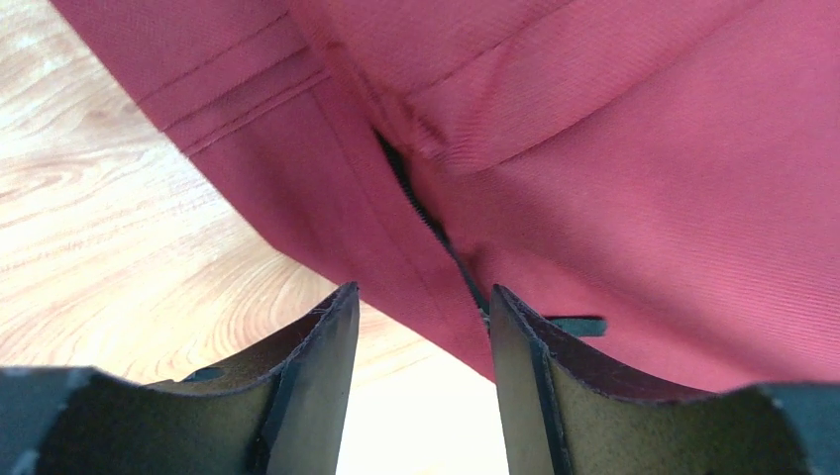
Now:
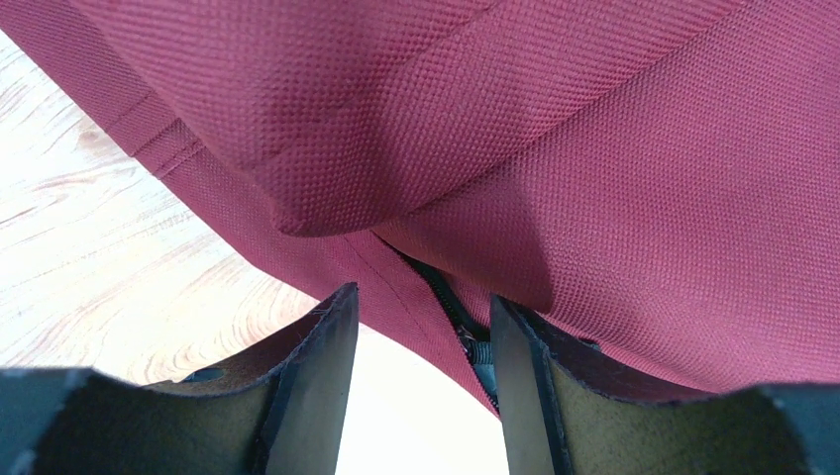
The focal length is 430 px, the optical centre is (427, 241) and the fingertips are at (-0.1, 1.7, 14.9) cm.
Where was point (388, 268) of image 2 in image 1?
[416, 251]
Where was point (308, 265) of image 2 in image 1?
[332, 250]
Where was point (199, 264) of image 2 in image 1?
[199, 258]
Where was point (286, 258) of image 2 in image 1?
[312, 242]
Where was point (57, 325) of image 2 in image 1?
[20, 328]
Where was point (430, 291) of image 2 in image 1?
[457, 272]
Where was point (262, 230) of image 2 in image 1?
[289, 212]
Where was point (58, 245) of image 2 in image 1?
[39, 234]
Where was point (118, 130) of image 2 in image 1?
[152, 102]
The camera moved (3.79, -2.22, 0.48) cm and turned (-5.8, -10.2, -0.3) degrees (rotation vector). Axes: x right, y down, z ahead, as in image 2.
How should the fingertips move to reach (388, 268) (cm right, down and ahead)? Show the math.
Match in image 1: (416, 251)
Lens distortion: small
With the camera's turn undone = (416, 251) rotated by (5.8, 10.2, 0.3) degrees = (493, 207)
Shift in x = 493 − 388 = 105 px
Pixels from centre = 493 − 427 = 66 px
Depth = (focal length × move right − pixels from centre × move ahead) / shift = (430 × 3.79 − 66 × 0.48) / 105 = (1629.7 − 31.68) / 105 = 1598.02 / 105 = 15.2 cm
Right of the camera = (x − centre x) × depth / focal length = (388 − 427) × 15.2 / 430 = -1.4 cm
Down from the camera = (y − centre y) × depth / focal length = (268 − 241) × 15.2 / 430 = 1.0 cm
Offset = (right, down, depth) − fingertips = (-1.4, 1.0, 15.2) − (-0.1, 1.7, 14.9) = (-1.3, -0.7, 0.3) cm
If I closed now, would that point be between the fingertips? maybe
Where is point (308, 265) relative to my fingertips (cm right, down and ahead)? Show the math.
Match in image 1: (332, 250)
Lens distortion: small
With the camera's turn undone = (332, 250) rotated by (5.8, 10.2, 0.3) degrees = (410, 206)
Shift in x = 410 − 308 = 102 px
Pixels from centre = 410 − 427 = -17 px
Depth = (focal length × move right − pixels from centre × move ahead) / shift = (430 × 3.79 − (-17) × 0.48) / 102 = (1629.7 − (-8.16)) / 102 = 1637.86 / 102 = 16.1 cm
Right of the camera = (x − centre x) × depth / focal length = (308 − 427) × 16.1 / 430 = -4.5 cm
Down from the camera = (y − centre y) × depth / focal length = (265 − 241) × 16.1 / 430 = 0.9 cm
Offset = (right, down, depth) − fingertips = (-4.5, 0.9, 16.1) − (-0.1, 1.7, 14.9) = (-4.4, -0.8, 1.2) cm
If I closed now, would that point be between the fingertips? maybe
